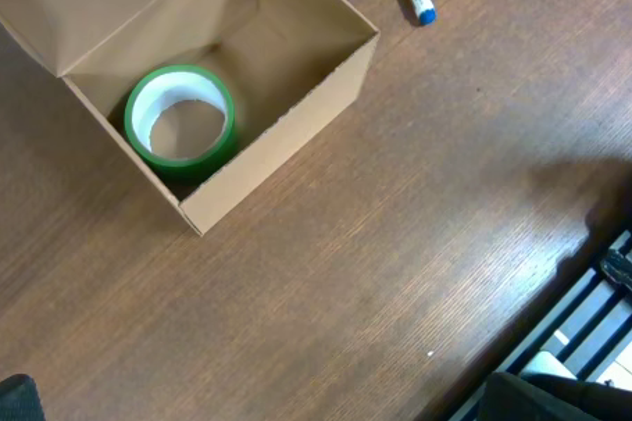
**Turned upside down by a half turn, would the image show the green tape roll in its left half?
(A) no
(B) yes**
(A)

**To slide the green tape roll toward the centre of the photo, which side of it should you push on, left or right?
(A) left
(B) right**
(A)

